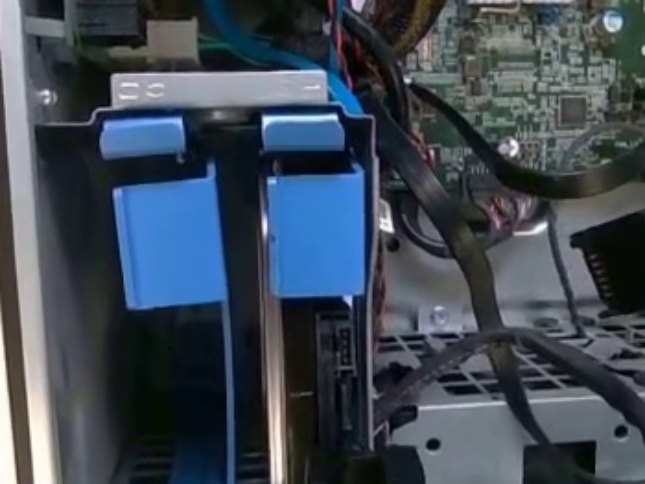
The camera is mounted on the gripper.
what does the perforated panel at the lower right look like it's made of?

It looks like it's made of metal.

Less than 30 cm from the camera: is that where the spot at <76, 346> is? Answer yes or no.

yes

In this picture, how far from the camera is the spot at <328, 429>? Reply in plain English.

Around 16.5 cm.

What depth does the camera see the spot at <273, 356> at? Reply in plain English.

Looks like 16.4 cm.

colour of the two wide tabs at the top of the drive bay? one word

Blue

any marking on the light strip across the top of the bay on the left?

Yes, it has digits on it, including a 0 and a 1.

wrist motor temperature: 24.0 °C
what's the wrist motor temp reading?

The wrist motor temperature reads 24.0 °C.

